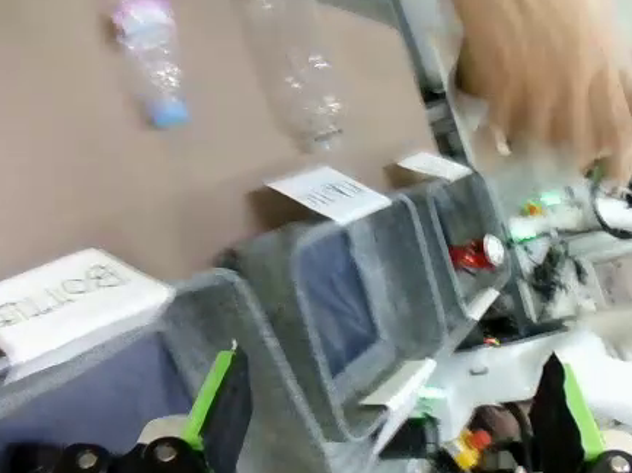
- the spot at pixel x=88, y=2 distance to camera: 18 in
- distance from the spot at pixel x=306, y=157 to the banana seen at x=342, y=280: banana not found
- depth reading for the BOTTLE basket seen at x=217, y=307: 18 in
